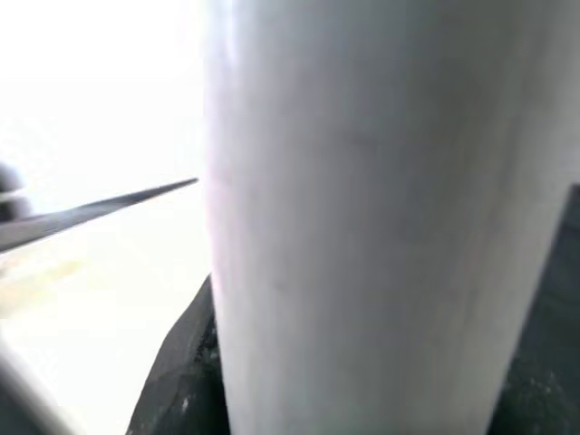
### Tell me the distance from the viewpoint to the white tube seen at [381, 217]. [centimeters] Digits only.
4.5

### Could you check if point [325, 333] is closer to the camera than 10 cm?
Yes

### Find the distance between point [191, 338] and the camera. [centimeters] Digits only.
6.3

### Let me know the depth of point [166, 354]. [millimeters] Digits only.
62

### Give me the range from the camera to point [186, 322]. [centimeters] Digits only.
6.6

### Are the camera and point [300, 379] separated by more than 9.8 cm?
No

